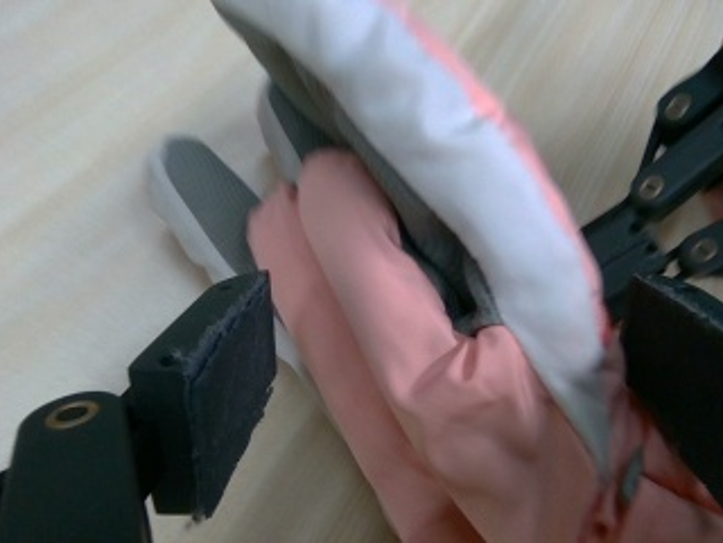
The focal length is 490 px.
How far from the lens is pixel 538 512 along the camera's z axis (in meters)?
0.09

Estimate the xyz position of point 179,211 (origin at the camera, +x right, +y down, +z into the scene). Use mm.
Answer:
(-43, -14, 122)

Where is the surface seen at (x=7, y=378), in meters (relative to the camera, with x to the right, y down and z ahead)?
(-0.093, 0.028, 0.138)

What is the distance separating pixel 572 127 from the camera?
20.9 cm

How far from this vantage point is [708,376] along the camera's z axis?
67 mm

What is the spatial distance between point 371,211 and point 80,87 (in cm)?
13.3

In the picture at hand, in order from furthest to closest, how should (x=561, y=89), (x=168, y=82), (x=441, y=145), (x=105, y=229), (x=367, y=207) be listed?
(x=561, y=89), (x=168, y=82), (x=105, y=229), (x=367, y=207), (x=441, y=145)

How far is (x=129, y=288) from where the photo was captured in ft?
0.50

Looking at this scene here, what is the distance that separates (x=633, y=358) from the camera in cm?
8.6

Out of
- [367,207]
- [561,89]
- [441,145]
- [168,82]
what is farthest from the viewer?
[561,89]

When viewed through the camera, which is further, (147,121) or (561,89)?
(561,89)

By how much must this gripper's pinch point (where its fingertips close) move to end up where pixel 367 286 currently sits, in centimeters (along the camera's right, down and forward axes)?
(-1.8, -0.5, -1.4)

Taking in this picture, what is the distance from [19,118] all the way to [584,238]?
0.590 ft

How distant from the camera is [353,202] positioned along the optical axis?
0.10 m

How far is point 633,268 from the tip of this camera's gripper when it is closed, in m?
0.05

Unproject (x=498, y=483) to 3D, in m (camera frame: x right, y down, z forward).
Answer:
(0.026, 0.040, 0.090)

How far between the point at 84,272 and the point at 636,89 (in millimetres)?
244

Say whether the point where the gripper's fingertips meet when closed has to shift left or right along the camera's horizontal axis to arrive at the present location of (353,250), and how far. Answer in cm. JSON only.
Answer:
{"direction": "left", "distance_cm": 2.1}

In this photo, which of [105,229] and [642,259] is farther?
[105,229]

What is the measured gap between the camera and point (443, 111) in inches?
3.27

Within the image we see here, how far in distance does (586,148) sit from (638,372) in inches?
5.90

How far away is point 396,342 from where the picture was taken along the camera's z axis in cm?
9.5

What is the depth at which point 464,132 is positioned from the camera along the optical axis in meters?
0.08

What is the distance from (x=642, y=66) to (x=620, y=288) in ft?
0.58

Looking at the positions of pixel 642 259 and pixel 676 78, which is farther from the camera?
pixel 676 78

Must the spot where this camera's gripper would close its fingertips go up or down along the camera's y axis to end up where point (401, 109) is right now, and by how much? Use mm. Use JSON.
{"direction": "up", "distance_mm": 35}

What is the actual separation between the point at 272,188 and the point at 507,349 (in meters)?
0.11
